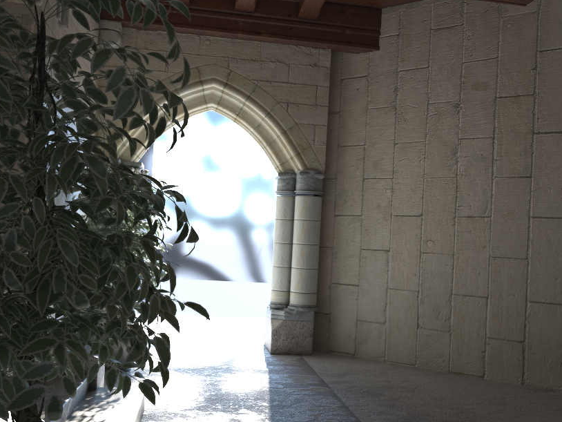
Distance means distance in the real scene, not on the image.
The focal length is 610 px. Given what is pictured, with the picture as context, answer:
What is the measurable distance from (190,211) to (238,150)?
3.16ft

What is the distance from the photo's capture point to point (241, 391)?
4.16 m

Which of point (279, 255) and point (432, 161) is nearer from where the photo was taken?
point (432, 161)

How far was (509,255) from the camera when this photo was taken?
498cm

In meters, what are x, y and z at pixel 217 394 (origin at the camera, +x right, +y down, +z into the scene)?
(-0.42, 1.23, 4.06)

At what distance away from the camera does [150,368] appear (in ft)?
4.94

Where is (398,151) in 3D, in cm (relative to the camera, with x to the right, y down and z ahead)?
(109, -55, 568)

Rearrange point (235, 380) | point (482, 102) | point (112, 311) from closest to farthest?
point (112, 311) < point (235, 380) < point (482, 102)

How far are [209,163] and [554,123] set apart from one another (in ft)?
13.5

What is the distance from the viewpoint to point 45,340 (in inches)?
45.7

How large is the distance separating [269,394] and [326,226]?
232 cm

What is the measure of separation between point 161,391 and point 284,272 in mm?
2132

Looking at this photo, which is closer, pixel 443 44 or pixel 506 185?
pixel 506 185

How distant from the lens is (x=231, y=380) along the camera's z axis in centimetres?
448

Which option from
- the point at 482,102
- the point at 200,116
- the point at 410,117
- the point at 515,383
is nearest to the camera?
the point at 515,383

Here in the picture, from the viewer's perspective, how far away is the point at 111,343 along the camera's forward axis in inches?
60.9

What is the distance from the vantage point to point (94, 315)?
4.61 ft

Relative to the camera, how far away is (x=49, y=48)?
1.29 m

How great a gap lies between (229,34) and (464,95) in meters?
2.19

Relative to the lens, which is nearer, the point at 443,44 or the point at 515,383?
the point at 515,383

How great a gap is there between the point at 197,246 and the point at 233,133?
1.46 metres

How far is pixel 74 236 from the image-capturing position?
47.0 inches

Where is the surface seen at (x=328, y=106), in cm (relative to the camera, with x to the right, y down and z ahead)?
(48, -104, 619)
